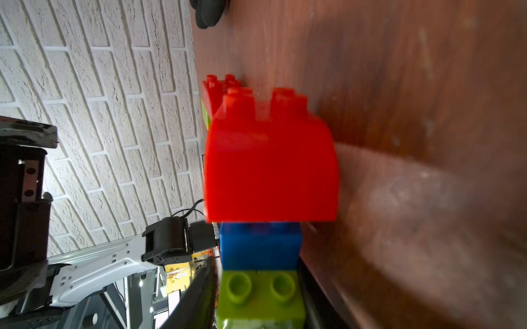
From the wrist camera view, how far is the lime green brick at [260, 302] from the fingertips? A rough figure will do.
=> 3 cm
